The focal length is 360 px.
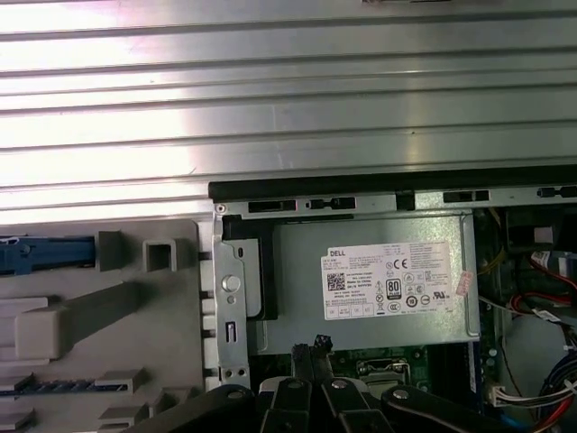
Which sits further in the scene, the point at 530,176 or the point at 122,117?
the point at 122,117

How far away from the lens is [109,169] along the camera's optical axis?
366 millimetres

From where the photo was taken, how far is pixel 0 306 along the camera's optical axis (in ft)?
1.12

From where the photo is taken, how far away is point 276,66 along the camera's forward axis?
373 mm

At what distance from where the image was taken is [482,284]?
14.14 inches

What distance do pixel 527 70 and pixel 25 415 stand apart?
62.0cm

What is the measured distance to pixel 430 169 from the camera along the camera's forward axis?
0.37 m

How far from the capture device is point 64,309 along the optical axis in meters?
0.23

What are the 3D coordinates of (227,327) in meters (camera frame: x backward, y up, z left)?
(-0.195, -0.059, 0.033)

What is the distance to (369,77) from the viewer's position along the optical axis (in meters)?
0.38

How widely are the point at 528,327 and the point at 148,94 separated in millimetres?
460

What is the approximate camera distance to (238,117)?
37.0 cm

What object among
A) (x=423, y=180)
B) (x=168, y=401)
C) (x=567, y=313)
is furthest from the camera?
(x=168, y=401)

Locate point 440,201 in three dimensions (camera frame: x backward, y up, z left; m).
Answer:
(-0.203, 0.011, -0.087)

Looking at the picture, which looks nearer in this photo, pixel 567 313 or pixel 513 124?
pixel 567 313

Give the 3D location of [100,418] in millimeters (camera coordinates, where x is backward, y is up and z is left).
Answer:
(-330, -185, 176)

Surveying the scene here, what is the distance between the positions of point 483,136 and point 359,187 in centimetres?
25.3

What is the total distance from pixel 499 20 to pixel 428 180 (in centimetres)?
30.3

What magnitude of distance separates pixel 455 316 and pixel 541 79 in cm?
31.8

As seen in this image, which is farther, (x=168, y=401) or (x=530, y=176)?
(x=168, y=401)

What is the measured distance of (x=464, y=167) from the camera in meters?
0.37

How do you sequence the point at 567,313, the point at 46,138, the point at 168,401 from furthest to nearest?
1. the point at 46,138
2. the point at 168,401
3. the point at 567,313

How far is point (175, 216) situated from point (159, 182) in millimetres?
38
